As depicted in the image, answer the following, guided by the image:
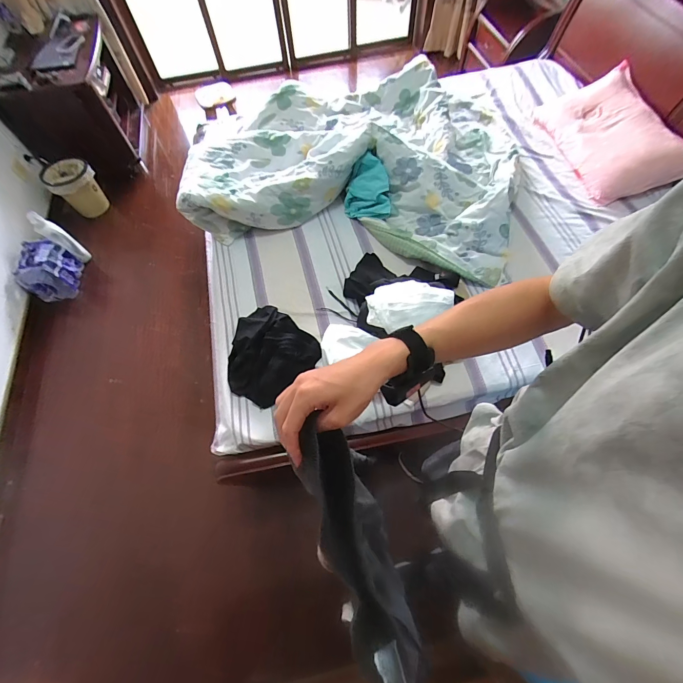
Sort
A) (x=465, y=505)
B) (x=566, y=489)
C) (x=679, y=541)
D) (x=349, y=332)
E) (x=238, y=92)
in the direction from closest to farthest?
(x=679, y=541), (x=566, y=489), (x=465, y=505), (x=349, y=332), (x=238, y=92)

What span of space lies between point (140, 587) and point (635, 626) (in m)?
1.63

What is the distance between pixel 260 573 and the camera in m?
1.37

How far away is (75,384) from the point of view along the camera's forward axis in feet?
5.13

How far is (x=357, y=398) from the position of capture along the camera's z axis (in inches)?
14.39

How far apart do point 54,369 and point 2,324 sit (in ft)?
1.10

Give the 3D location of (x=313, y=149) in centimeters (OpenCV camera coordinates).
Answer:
(-12.5, -84.5, 153.7)

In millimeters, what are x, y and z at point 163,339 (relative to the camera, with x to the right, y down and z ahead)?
(-870, -9, 1706)

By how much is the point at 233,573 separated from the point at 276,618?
0.757 ft

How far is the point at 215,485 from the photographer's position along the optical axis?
59.20 inches

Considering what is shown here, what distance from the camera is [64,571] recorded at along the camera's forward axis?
1.30 m

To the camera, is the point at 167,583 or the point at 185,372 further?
the point at 185,372

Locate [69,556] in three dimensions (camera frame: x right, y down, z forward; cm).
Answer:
(-102.9, 81.5, 132.4)

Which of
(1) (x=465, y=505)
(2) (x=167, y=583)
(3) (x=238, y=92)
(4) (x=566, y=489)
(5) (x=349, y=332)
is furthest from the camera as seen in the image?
(3) (x=238, y=92)

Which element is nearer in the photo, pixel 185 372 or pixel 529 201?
pixel 529 201

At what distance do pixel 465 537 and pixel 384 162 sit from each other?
1323mm

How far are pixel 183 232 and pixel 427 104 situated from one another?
4.712 feet

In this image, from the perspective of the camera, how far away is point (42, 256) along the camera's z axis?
5.543ft

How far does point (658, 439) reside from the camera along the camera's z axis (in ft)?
0.76

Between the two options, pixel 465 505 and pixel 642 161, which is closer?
pixel 465 505

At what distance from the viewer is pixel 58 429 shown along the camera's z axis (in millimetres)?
1427

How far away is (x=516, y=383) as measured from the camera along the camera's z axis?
3.769 feet

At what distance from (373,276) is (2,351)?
1.78m
